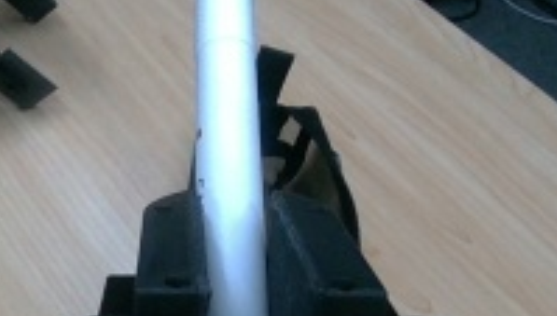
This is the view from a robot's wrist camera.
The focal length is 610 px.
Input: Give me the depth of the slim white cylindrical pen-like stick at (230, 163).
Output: roughly 11.3 cm
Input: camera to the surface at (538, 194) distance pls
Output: roughly 44.5 cm
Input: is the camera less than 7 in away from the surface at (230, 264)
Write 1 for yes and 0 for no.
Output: 1
